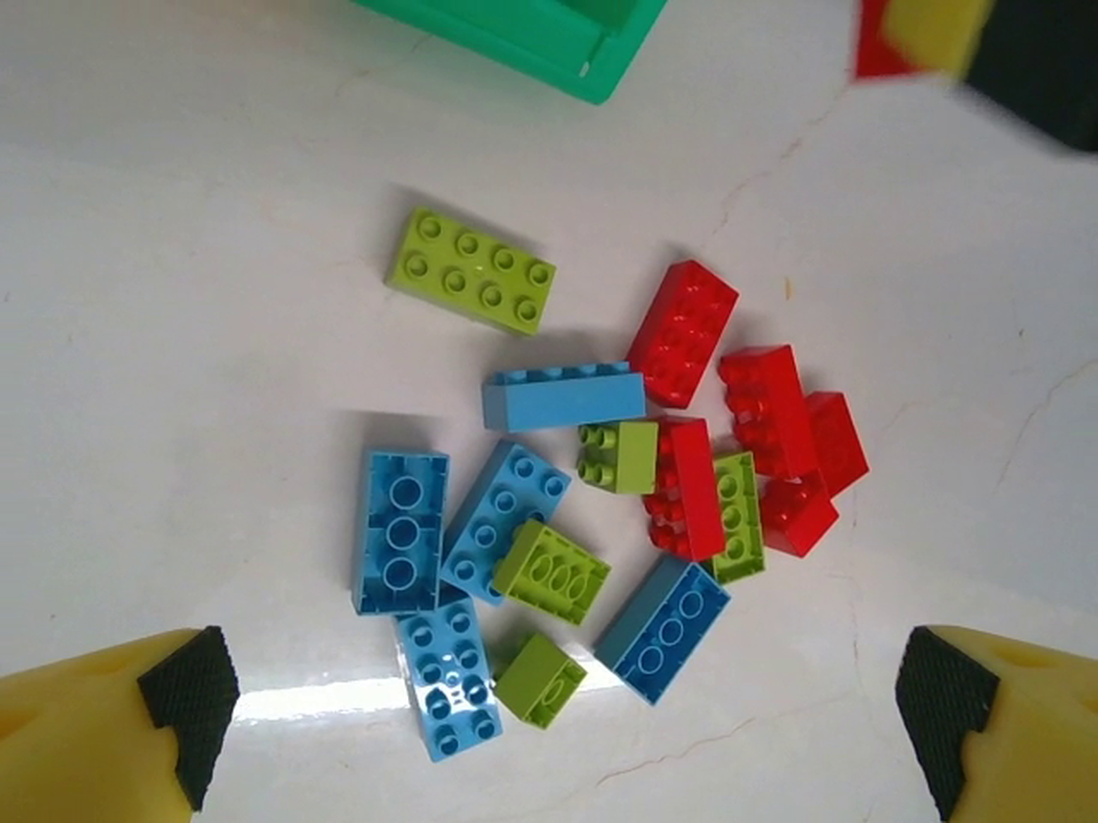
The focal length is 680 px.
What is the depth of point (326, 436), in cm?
27.2
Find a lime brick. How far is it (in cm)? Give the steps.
Location: (452, 264)
Edges: (401, 244), (545, 301)
Span in the image = √((545 − 401)² + (301 − 244)²) = 155 px
True span ≈ 6.3 cm
Depth = focal length × true span / span in the image = 680 × 6.3 / 155 = 27.6 cm
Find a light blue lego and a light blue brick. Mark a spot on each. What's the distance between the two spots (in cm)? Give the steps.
Light blue lego: pixel (596, 393), depth ≈ 28.4 cm
Light blue brick: pixel (440, 642), depth ≈ 27.4 cm
Difference across the image ≈ 12.0 cm
Depth difference = 28.4 − 27.4 = 1.0 cm
Distance = √(difference across the image² + depth difference²) = √(12.0² + 1.0²) = 12.0 cm
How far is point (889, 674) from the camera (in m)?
0.405
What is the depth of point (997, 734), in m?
0.073
